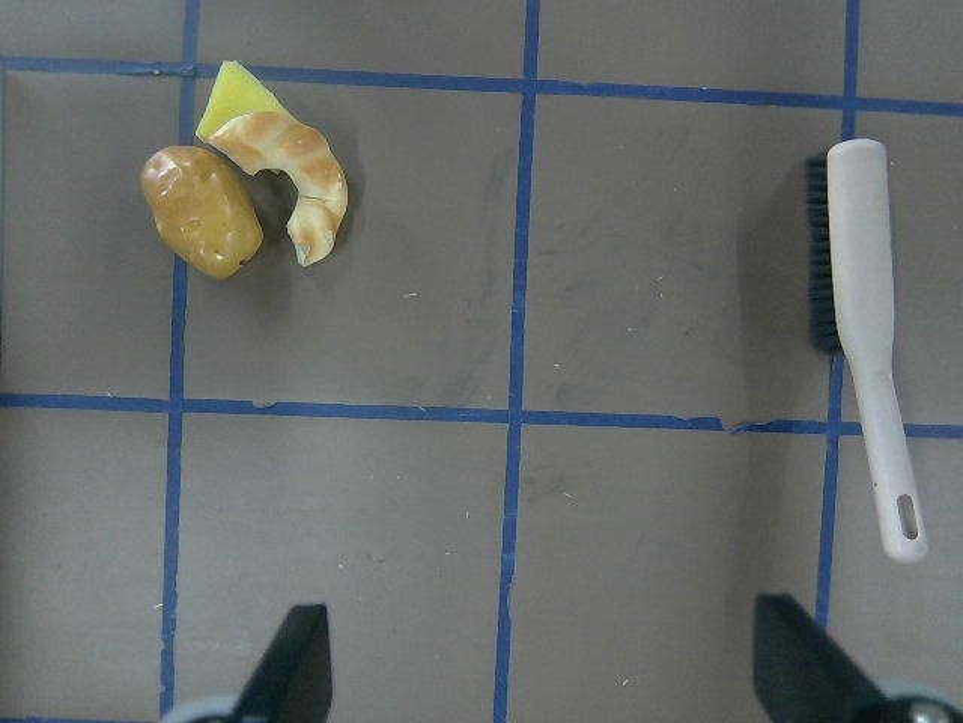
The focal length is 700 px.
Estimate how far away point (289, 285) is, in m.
0.50
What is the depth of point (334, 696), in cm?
51.2
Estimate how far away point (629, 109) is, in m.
0.50
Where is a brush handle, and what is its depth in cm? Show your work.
Pixel: (861, 247)
Endpoints: (850, 140), (894, 559)
Size in pixels = sqrt((894 - 850)**2 + (559 - 140)**2) = 421 px
Real size ~ 27.2 cm
Depth = focal length * real size / size in pixels = 700 * 27.2 / 421 = 45.2 cm
